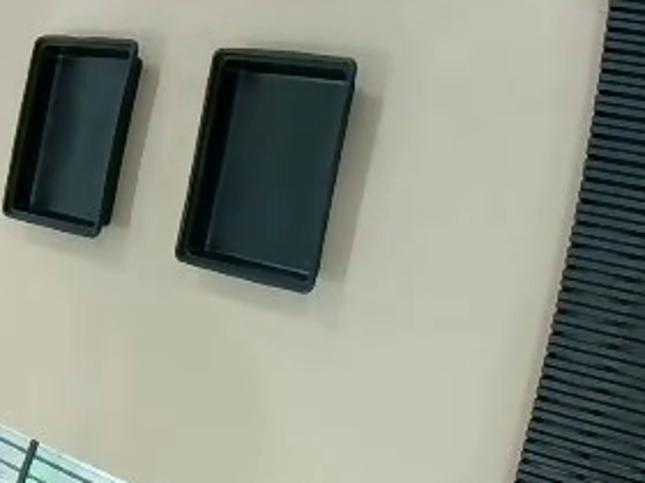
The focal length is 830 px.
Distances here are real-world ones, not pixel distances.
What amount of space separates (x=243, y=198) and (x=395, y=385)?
0.208 meters

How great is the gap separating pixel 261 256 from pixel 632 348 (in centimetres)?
31.6

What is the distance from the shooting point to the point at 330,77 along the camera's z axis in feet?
2.203

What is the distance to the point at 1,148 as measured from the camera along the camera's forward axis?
854mm

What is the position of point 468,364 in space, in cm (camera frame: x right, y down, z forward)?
(11.1, 9.3, 61.4)

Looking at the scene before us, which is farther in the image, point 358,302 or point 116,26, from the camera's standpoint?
point 116,26

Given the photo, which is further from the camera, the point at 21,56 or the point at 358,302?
the point at 21,56

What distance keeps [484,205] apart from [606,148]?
106mm

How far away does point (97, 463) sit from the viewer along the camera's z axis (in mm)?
768

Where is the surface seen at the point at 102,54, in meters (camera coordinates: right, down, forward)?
(-0.215, -0.186, 0.778)

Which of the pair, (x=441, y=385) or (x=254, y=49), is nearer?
(x=441, y=385)

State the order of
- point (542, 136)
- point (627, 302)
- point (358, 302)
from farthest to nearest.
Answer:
1. point (358, 302)
2. point (542, 136)
3. point (627, 302)

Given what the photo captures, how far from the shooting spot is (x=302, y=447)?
26.42 inches

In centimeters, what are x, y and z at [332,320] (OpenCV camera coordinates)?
(0.9, 6.4, 66.7)

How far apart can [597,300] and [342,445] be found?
240 mm

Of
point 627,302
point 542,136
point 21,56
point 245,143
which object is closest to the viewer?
point 627,302

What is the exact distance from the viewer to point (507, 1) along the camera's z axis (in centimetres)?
61.6

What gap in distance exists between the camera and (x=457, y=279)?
62.3cm

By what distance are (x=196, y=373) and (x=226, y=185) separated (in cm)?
17.0

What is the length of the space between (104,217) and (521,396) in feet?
1.347

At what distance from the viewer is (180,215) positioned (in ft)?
2.424

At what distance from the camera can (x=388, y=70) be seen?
658 mm

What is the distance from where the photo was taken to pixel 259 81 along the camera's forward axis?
2.323 ft
